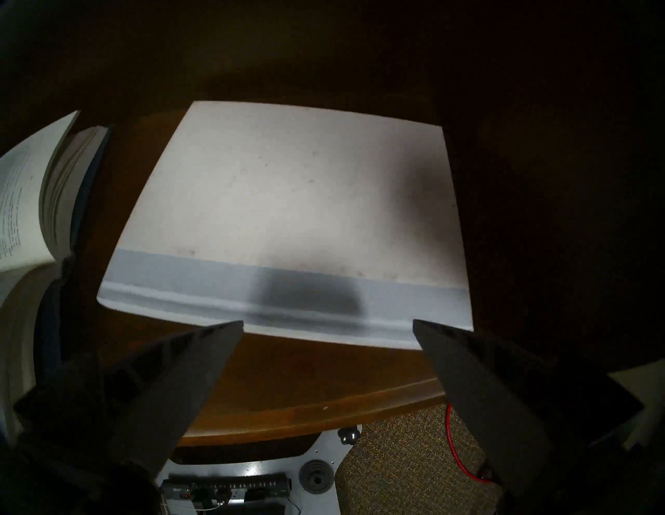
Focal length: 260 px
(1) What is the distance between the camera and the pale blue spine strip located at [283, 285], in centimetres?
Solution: 15
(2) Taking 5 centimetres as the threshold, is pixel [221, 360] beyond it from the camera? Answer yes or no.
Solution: Yes
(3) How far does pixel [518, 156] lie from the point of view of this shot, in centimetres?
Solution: 16
